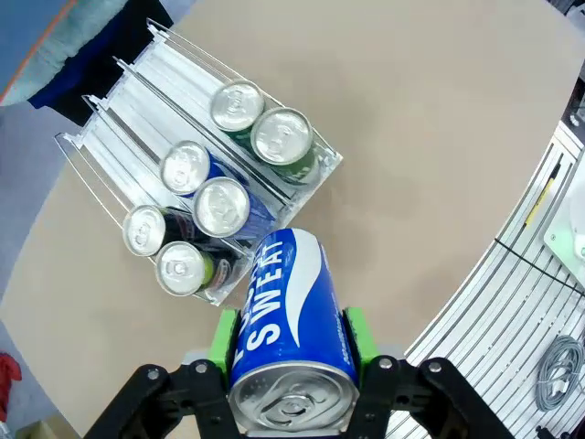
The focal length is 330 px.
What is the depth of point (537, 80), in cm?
37.2
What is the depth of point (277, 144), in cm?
27.2
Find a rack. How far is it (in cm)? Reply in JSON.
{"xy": [155, 109], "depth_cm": 44.8}
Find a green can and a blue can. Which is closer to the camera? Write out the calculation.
Green can: at (283, 134), depth ≈ 27.3 cm
Blue can: at (293, 377), depth ≈ 9.9 cm
Comparison: 9.9 < 27.3
Closer: blue can
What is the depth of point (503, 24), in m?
0.385
